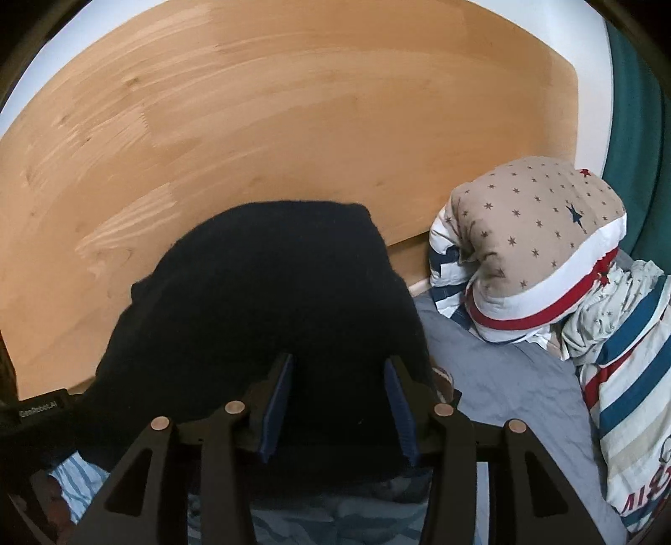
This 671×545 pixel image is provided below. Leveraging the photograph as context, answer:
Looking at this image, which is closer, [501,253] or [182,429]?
[182,429]

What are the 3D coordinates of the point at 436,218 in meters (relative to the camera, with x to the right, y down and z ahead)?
(0.128, -0.095, 0.313)

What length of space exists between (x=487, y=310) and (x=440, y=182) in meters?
0.173

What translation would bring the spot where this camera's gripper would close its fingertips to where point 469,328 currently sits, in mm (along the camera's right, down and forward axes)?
(183, 16, 198)

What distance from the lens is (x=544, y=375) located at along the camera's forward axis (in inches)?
10.67

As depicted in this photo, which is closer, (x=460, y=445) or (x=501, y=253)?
(x=460, y=445)

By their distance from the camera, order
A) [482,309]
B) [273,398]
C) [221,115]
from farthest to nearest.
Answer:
1. [482,309]
2. [221,115]
3. [273,398]

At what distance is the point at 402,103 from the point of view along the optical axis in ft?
0.719

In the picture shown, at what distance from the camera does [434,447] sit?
0.063 meters

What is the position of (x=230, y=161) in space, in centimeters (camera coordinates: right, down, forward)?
(-9.7, -11.7, 19.7)

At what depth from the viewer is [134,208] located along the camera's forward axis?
0.176 metres

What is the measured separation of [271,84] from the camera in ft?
0.547

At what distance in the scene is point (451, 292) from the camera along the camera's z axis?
0.333 m

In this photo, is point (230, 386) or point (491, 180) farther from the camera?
point (491, 180)

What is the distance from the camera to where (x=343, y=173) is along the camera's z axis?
24.7cm

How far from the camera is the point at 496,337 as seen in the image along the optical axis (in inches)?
10.78

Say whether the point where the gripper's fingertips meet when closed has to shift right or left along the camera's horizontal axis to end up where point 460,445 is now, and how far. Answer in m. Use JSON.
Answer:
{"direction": "right", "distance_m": 0.033}

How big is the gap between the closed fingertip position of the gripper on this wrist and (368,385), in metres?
0.020

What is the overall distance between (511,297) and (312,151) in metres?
0.247

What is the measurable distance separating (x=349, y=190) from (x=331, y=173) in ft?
0.093

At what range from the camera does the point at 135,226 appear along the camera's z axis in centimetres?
18.6

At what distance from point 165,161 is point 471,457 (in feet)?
0.894

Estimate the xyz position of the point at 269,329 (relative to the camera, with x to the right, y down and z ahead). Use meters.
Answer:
(-0.036, 0.019, 0.128)

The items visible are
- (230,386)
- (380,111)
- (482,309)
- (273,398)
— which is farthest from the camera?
(482,309)

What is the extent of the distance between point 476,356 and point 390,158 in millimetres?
275

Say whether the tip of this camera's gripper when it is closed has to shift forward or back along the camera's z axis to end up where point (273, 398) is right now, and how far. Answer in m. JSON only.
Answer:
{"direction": "back", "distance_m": 0.043}

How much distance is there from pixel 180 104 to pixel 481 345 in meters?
0.443
